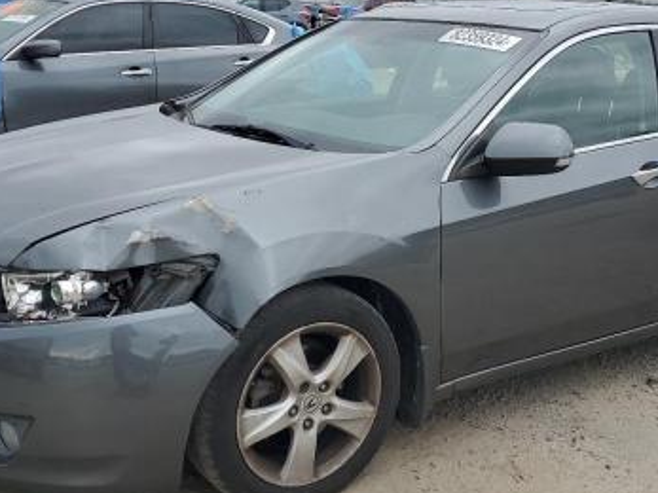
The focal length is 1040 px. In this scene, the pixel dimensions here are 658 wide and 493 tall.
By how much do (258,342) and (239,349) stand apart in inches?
2.6

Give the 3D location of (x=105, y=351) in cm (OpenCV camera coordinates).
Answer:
(-62, 29, 292)

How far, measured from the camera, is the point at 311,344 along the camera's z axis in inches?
131

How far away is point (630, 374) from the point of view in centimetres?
458

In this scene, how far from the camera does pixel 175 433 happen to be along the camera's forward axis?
3.04 m

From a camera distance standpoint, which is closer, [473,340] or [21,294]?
[21,294]

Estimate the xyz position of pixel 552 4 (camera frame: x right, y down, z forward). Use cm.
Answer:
(98, -106, 451)

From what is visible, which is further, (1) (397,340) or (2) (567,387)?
(2) (567,387)

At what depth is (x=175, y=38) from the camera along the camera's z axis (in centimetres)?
872

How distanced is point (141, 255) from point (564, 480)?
169 centimetres

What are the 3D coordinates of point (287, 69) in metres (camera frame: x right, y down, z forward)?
(-0.18, -0.78, 4.58)

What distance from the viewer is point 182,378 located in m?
2.99

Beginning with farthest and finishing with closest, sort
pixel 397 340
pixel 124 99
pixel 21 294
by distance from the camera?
pixel 124 99
pixel 397 340
pixel 21 294

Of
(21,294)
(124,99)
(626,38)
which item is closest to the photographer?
(21,294)

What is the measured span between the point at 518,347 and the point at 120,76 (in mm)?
5399

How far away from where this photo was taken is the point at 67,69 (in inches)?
322

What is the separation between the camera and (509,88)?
3785 mm

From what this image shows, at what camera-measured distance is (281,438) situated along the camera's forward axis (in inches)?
132

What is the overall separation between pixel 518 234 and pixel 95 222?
148 centimetres

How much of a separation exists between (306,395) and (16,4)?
688 centimetres

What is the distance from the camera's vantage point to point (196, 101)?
458cm

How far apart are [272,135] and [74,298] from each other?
1177mm

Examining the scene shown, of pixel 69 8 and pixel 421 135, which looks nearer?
pixel 421 135
